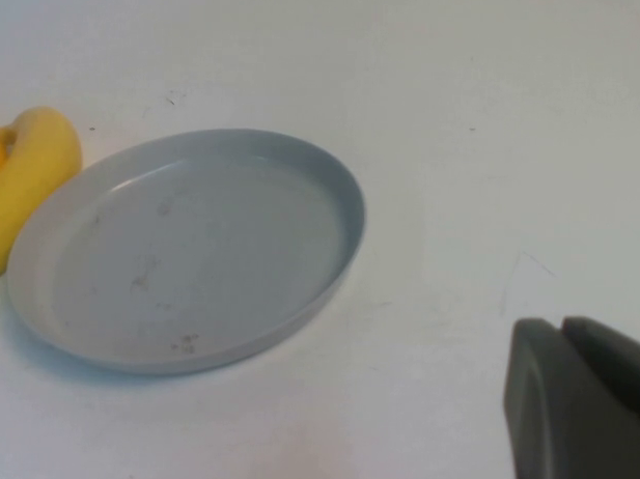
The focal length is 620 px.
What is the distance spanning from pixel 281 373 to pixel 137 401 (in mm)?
63

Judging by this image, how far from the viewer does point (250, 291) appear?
1.027ft

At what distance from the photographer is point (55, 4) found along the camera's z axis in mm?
621

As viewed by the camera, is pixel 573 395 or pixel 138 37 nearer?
pixel 573 395

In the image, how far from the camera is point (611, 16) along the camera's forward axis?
525 millimetres

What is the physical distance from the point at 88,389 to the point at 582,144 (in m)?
0.314

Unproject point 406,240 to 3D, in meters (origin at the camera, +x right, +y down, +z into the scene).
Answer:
(0.046, 0.000, 0.336)

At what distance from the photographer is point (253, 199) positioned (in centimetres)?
36.9

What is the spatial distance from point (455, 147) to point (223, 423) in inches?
9.09

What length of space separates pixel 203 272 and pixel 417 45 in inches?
11.35

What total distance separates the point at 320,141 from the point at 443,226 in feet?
0.372

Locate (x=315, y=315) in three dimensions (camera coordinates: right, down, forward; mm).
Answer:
(-2, 37, 300)

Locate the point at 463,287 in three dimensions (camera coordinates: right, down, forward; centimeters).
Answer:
(7.0, 2.4, 30.8)

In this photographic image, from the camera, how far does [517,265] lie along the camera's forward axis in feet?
1.039

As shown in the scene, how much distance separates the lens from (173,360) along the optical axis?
0.896ft

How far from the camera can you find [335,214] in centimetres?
35.0

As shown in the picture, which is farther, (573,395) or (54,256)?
(54,256)

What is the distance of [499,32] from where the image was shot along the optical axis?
1.693 feet

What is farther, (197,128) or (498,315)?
(197,128)

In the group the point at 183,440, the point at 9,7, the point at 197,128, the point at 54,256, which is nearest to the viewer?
the point at 183,440

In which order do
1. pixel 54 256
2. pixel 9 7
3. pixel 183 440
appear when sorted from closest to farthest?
pixel 183 440, pixel 54 256, pixel 9 7

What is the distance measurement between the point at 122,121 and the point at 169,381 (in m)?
0.234

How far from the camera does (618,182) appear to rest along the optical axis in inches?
14.18
